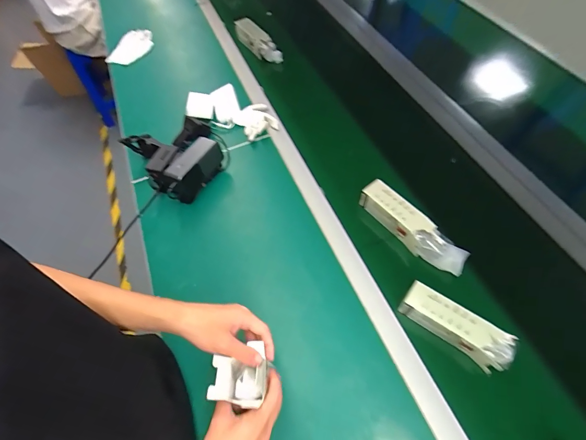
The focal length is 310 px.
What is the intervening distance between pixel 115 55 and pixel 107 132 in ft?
3.368

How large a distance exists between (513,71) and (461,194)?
2.443 feet

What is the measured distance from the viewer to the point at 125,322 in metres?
0.360

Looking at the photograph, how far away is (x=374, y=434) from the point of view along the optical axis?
45.8cm

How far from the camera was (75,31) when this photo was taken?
59.52 inches

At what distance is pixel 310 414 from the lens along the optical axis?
0.487m

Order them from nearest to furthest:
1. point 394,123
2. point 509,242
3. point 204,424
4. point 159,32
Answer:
1. point 204,424
2. point 509,242
3. point 394,123
4. point 159,32

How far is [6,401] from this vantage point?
200 mm

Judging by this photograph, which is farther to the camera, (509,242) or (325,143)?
(325,143)

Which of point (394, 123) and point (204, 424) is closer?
point (204, 424)

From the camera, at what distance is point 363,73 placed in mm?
951

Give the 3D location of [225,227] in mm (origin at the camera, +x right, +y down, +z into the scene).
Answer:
(-148, 16, 684)

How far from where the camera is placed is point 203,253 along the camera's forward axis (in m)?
0.637

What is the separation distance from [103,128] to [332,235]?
6.228 feet

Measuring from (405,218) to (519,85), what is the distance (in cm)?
102.8

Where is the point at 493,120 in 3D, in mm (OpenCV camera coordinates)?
(766, -378, 1182)

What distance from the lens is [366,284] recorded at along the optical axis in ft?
1.849

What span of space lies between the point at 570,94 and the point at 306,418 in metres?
1.113

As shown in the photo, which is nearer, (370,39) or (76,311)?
(76,311)

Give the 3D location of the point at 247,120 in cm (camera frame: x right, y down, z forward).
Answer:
(-11.7, -25.5, 79.3)

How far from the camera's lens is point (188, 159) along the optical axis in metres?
0.655

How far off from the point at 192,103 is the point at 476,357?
838 mm

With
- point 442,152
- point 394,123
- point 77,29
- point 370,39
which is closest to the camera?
point 442,152
